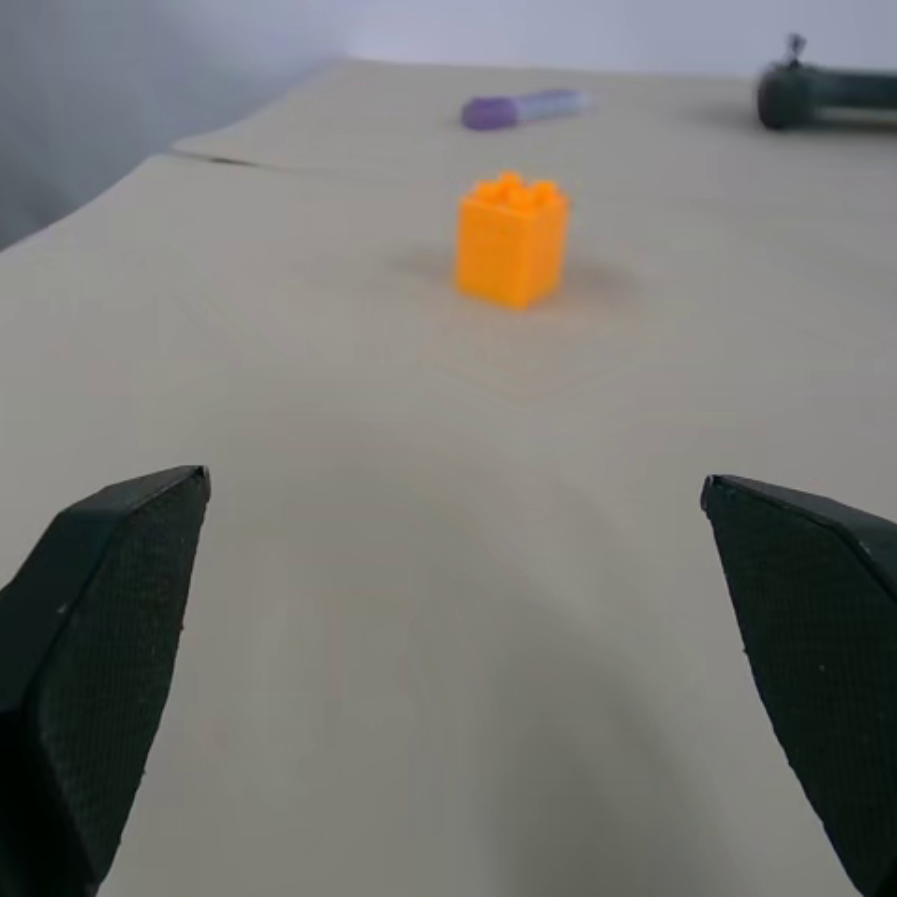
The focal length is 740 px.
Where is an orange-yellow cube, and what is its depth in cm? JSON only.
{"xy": [512, 219], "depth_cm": 27.5}
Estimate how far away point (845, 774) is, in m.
0.07
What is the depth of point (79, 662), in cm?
6.3
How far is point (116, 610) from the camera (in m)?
0.07
